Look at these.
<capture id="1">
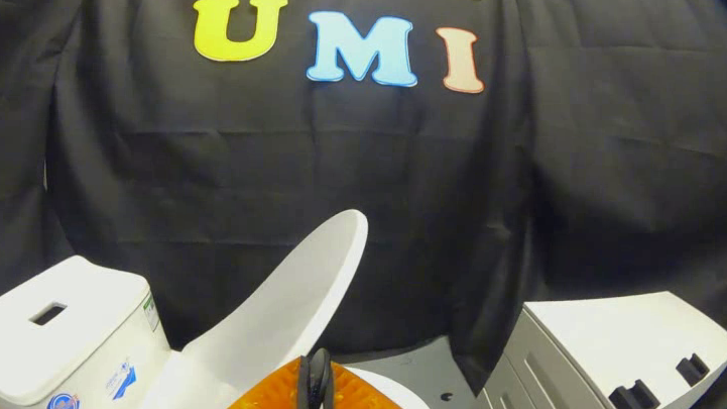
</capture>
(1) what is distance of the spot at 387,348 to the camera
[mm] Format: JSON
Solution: {"estimate_mm": 1259}
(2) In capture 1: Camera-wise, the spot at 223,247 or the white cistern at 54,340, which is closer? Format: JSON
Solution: {"estimate": "white cistern at 54,340"}
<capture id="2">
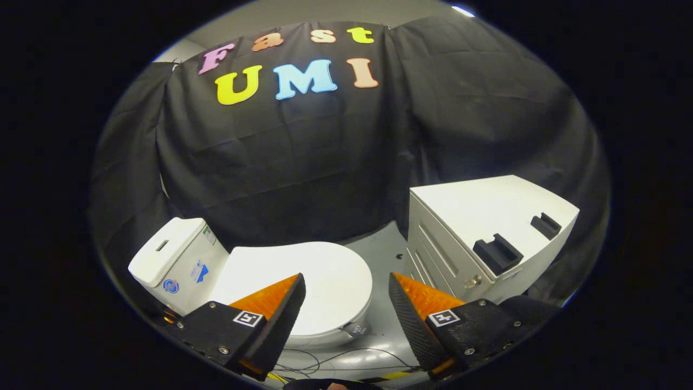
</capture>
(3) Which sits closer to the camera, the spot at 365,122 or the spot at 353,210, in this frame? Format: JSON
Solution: {"estimate": "spot at 365,122"}
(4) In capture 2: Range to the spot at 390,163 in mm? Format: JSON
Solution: {"estimate_mm": 1143}
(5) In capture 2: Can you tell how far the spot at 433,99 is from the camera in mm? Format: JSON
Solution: {"estimate_mm": 721}
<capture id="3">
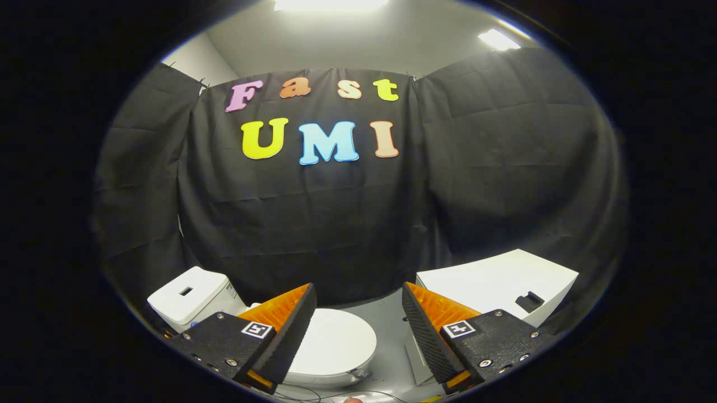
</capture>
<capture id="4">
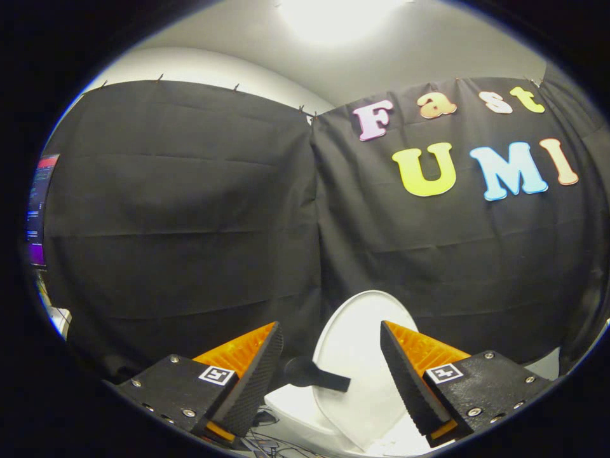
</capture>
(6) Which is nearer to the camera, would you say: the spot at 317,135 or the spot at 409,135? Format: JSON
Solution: {"estimate": "spot at 409,135"}
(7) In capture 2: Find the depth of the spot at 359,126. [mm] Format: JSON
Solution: {"estimate_mm": 980}
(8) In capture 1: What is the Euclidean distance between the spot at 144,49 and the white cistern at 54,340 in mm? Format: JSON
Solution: {"estimate_mm": 1060}
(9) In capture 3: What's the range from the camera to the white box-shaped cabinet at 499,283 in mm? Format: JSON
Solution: {"estimate_mm": 369}
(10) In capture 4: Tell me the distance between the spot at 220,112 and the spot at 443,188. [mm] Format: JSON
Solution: {"estimate_mm": 1292}
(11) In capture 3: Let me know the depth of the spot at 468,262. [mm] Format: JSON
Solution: {"estimate_mm": 876}
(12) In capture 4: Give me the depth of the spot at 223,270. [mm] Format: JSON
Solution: {"estimate_mm": 786}
